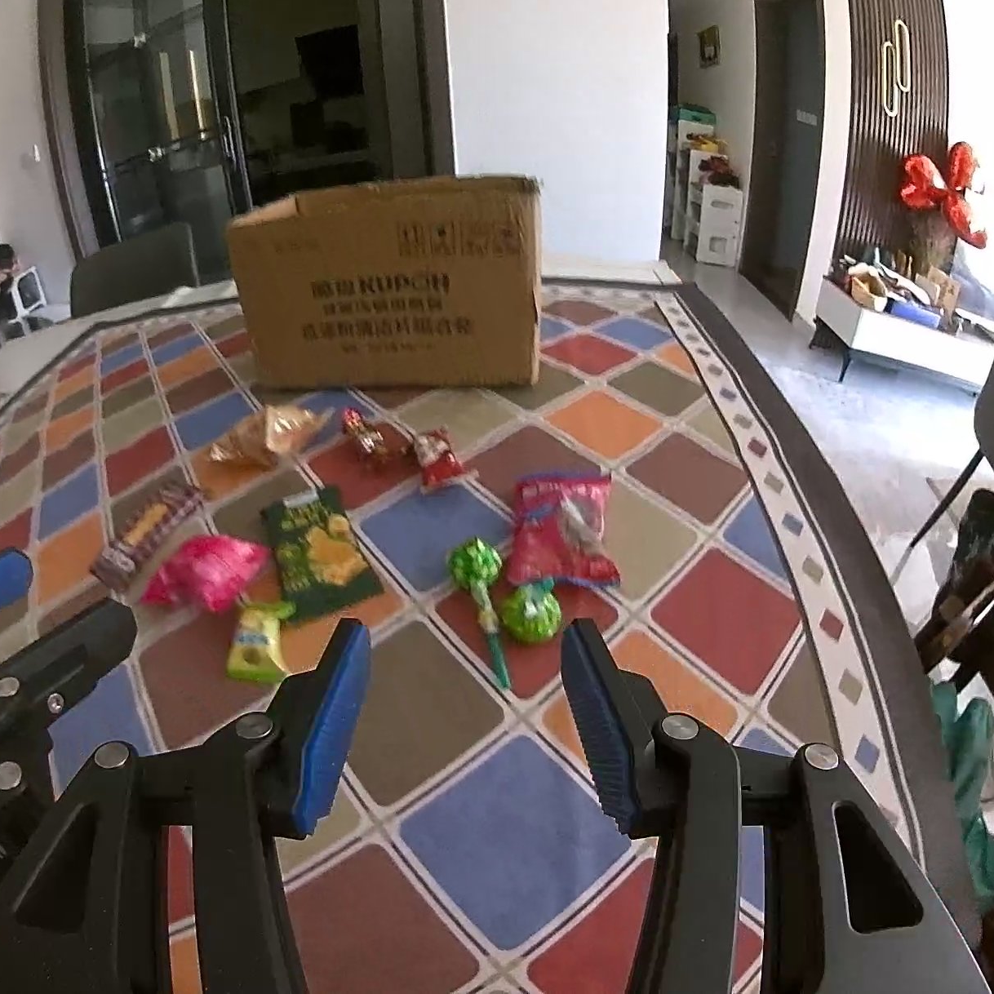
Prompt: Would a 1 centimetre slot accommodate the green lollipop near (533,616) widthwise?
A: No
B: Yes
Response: A

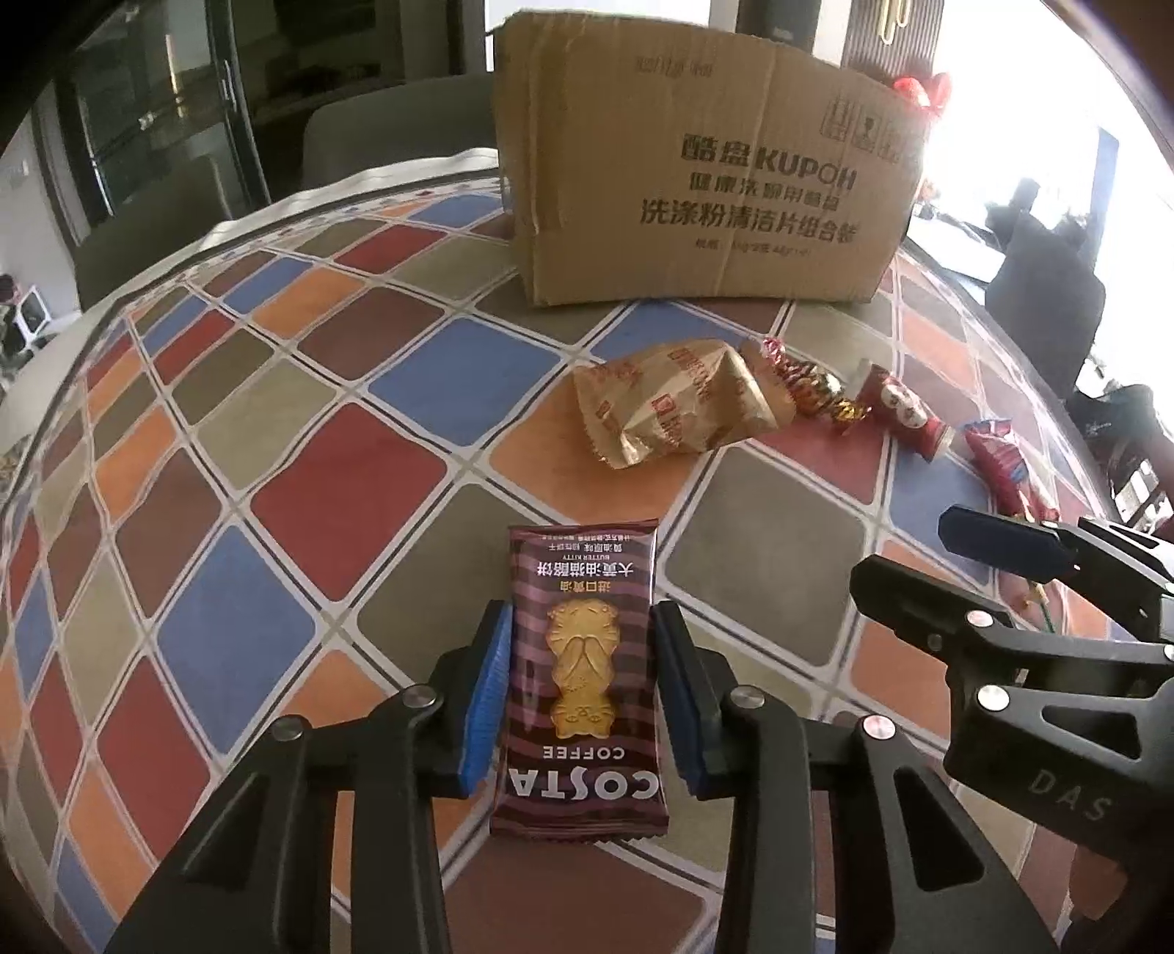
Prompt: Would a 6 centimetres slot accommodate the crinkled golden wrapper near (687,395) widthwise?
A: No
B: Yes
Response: B

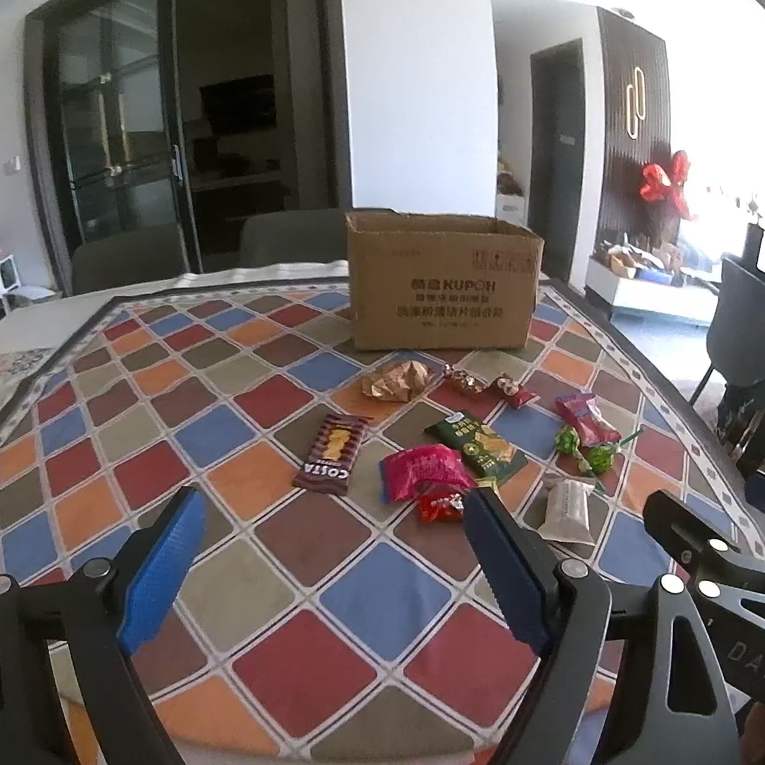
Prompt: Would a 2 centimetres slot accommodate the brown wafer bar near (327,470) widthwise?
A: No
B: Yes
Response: A

